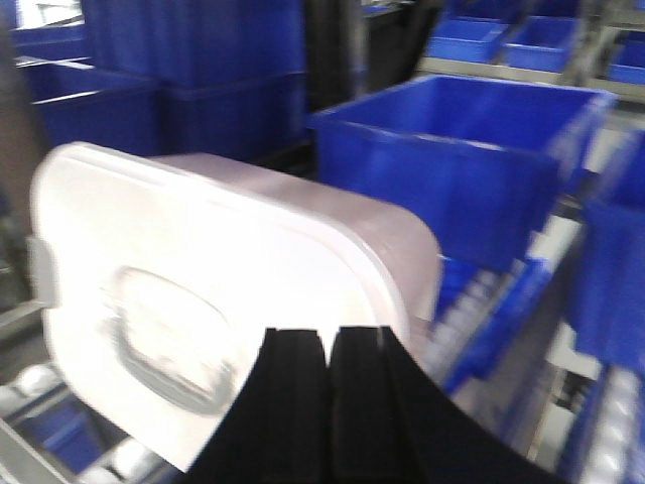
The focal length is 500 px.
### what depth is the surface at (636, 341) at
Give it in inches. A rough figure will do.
Approximately 19 in.

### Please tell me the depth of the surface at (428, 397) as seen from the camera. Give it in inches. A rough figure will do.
Somewhere near 3 in.

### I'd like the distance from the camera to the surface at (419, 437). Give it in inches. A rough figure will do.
About 3 in.

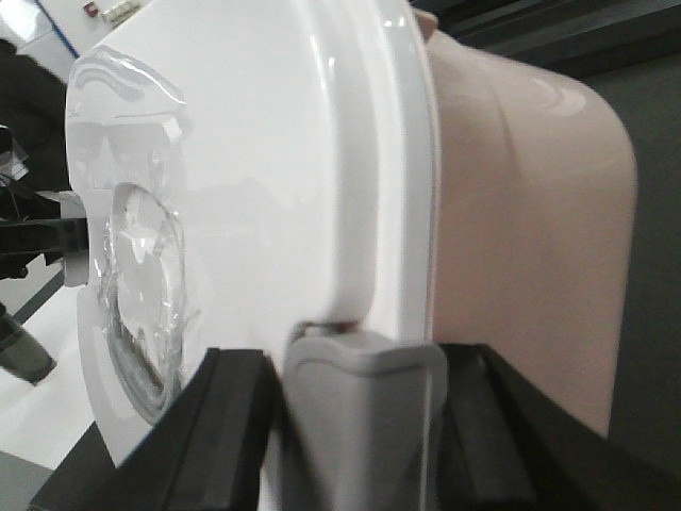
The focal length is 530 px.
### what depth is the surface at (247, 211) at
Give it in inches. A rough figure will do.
Approximately 4 in.

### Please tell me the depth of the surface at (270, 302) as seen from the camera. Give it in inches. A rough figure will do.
Somewhere near 4 in.

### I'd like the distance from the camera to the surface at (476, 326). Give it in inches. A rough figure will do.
About 5 in.

